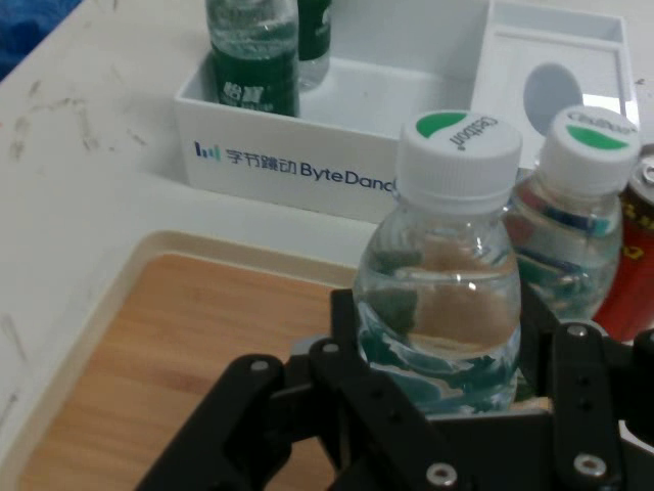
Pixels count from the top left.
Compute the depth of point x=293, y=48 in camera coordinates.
Approx. 42.6 centimetres
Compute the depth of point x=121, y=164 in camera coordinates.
Approx. 46.2 centimetres
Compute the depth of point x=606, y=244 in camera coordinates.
Approx. 23.8 centimetres
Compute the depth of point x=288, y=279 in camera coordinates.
Approx. 38.8 centimetres
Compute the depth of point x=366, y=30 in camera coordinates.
Approx. 54.5 centimetres
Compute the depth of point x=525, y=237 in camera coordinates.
Approx. 24.1 centimetres
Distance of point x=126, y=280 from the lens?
Approx. 37.9 centimetres
